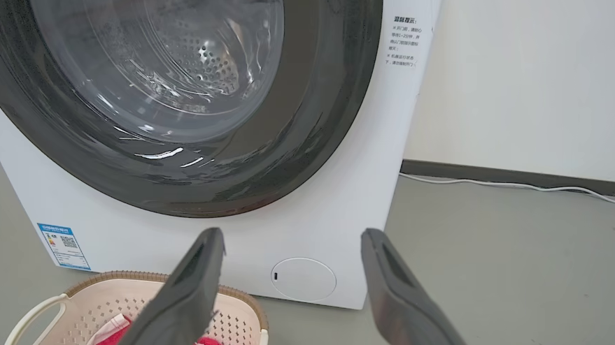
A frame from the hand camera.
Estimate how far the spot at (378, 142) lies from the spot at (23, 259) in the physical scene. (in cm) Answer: I get 79.7 cm.
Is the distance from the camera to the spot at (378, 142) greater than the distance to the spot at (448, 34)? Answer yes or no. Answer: no
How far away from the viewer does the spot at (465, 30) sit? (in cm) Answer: Depth: 84.4 cm.
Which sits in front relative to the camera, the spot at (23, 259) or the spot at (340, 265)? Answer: Should be the spot at (340, 265).
